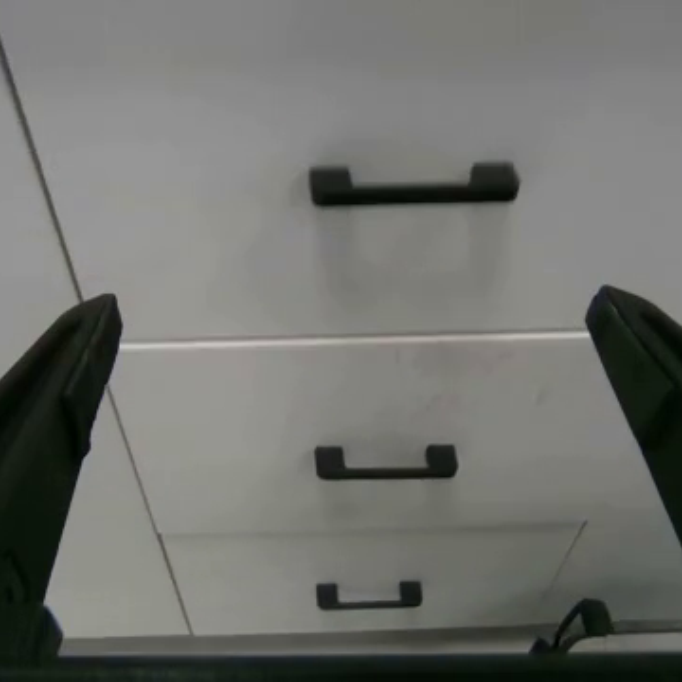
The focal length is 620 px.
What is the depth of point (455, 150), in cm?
29.8
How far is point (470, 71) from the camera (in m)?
0.273
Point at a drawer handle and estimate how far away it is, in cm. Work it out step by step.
Pixel: (491, 186)
Endpoints: (309, 187), (518, 182)
Apparent size = sqrt((518 - 309)^2 + (187 - 182)^2) = 209 px
True size ≈ 10.0 cm
Distance = focal length * true size / apparent size = 620 * 10.0 / 209 = 29.7 cm
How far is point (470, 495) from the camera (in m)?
0.494
